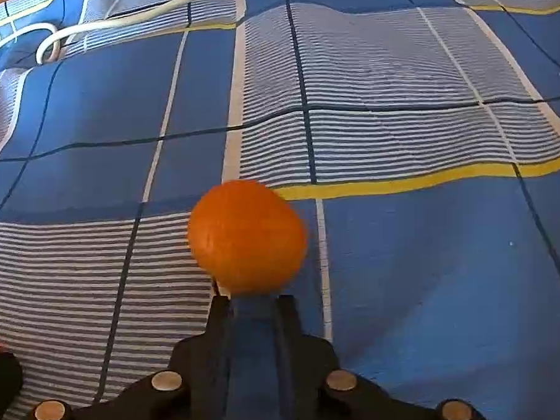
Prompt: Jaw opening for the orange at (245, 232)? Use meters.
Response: About 0.038 m

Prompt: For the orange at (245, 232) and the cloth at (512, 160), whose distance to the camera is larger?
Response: The cloth

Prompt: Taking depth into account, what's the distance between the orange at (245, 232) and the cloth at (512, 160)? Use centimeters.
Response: About 12.7 cm

